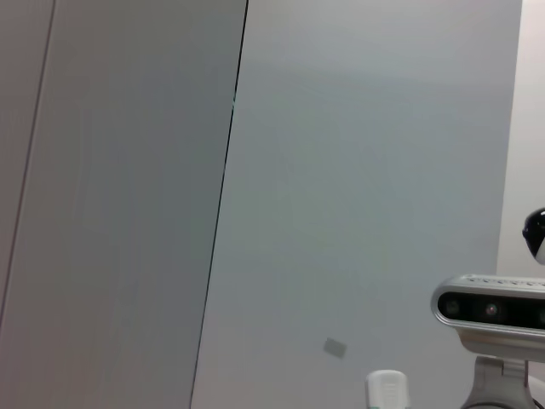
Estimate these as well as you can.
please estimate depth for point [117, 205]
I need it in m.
Its depth is about 0.516 m.
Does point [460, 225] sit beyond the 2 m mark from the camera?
no
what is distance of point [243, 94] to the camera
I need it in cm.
Looks like 80.3 cm.
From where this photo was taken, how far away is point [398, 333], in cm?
71.0 cm, roughly.
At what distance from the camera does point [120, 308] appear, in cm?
It's about 54.5 cm away.
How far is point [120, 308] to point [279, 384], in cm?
Straight line: 29.7 cm.
